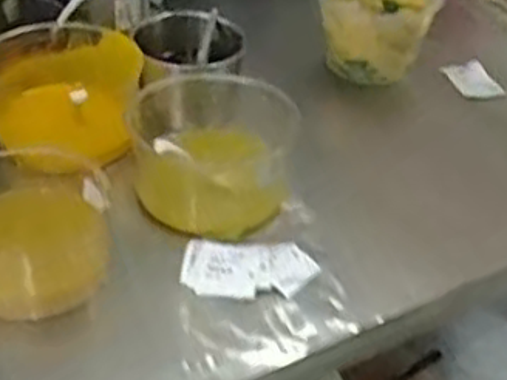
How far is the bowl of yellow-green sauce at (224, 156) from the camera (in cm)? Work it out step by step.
Edge pixels: (129, 129), (298, 129)
Physical span: about 18.3 cm
Apparent span = 298 - 129 = 169 px
Focal length: about 900 px
Depth = focal length * physical span / apparent span = 900 * 18.3 / 169 = 97.5 cm
